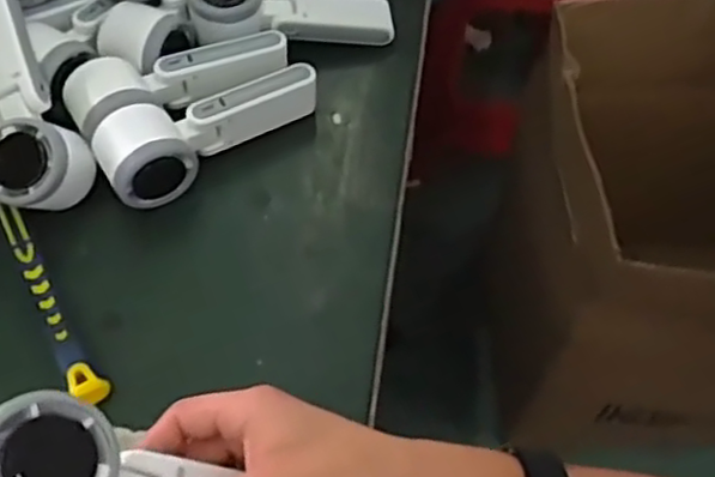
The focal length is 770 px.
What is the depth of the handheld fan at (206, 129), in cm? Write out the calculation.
Edge pixels: (95, 158), (316, 103)
Physical span: about 16.9 cm
Apparent span = sqrt((316 - 95)^2 + (158 - 103)^2) = 228 px
Distance = focal length * physical span / apparent span = 770 * 16.9 / 228 = 57.1 cm
